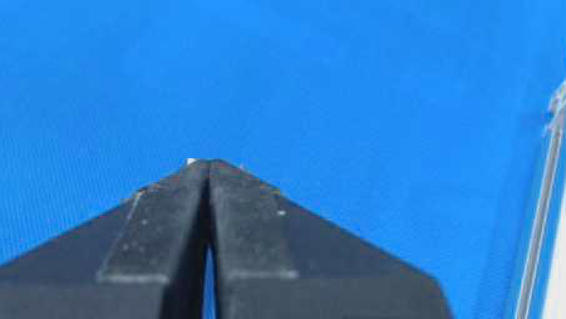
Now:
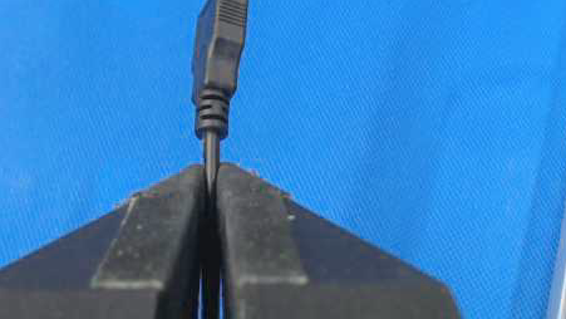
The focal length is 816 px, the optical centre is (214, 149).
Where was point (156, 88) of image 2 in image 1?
[151, 142]
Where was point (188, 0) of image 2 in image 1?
[190, 78]
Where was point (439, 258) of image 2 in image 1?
out of view
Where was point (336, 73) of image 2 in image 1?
[313, 161]
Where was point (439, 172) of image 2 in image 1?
hidden
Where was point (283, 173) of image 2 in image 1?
hidden
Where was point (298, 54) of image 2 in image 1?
[281, 140]
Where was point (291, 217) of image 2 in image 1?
on the gripper
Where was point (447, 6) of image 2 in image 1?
[412, 128]
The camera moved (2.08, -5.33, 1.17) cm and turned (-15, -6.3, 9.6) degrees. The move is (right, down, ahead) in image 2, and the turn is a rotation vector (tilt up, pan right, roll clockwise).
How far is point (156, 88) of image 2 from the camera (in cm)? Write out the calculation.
Match in image 1: (151, 142)
Lens distortion: small
Without the rotation = (151, 142) rotated by (15, 6.3, -9.6) degrees = (222, -73)
Parallax in y = -73 - 88 = -161 px
Pixels from centre = -73 - 149 = -222 px
Depth = (focal length · move down - pixels from centre · move ahead) / parallax = (816 · (-5.33) - (-222) · 1.17) / (-161) = (-4349.28 - (-259.74)) / (-161) = -4089.54 / (-161) = 25.4 cm
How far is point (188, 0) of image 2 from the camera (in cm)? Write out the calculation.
Match in image 1: (190, 78)
Lens distortion: small
Without the rotation = (190, 78) rotated by (15, 6.3, -9.6) degrees = (250, -149)
Parallax in y = -149 - 0 = -149 px
Pixels from centre = -149 - 149 = -298 px
Depth = (focal length · move down - pixels from centre · move ahead) / parallax = (816 · (-5.33) - (-298) · 1.17) / (-149) = (-4349.28 - (-348.66)) / (-149) = -4000.62 / (-149) = 26.8 cm
